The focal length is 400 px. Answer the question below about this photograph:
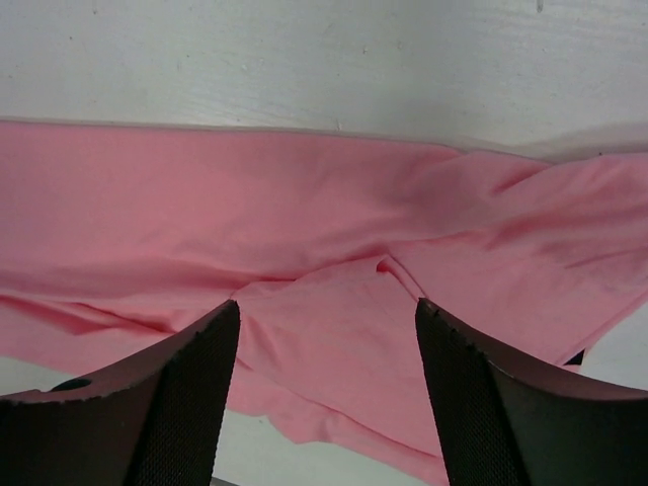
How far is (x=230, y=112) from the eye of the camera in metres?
0.191

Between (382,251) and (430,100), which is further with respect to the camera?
(382,251)

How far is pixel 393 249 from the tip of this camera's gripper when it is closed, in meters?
0.070

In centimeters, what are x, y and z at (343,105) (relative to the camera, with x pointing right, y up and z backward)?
(0.5, 6.4, -17.8)

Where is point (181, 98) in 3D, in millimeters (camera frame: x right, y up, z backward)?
(-74, 74, -193)

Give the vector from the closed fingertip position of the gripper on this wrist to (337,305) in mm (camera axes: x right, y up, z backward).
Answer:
(5, -15, -86)

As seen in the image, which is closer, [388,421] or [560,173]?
[560,173]

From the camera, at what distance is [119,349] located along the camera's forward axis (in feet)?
1.009

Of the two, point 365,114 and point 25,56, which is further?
point 25,56

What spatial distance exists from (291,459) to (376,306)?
0.631ft

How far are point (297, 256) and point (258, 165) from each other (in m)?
0.054

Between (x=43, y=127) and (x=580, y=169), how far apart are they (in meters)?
0.275

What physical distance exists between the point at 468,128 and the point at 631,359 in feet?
0.515

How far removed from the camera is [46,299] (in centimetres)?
29.8

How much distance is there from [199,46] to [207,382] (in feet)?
0.490

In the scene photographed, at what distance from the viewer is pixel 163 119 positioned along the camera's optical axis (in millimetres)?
201

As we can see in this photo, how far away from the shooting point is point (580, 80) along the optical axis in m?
0.153

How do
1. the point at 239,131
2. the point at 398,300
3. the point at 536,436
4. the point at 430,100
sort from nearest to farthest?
the point at 536,436 → the point at 430,100 → the point at 239,131 → the point at 398,300

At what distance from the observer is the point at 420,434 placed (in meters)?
0.277

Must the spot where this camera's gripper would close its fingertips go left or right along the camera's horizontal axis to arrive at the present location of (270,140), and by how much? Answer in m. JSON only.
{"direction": "left", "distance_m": 0.028}

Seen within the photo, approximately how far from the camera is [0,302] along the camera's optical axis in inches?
12.43

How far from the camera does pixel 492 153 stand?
0.567 feet

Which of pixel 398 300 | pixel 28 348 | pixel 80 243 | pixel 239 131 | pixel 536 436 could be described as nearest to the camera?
pixel 536 436

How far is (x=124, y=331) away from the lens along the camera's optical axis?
0.293 meters

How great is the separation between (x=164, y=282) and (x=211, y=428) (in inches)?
6.68

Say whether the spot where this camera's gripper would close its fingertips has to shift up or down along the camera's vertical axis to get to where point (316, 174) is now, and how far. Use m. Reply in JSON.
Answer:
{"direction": "up", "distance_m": 0.054}

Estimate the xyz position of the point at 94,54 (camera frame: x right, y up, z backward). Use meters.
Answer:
(-0.116, 0.095, -0.192)
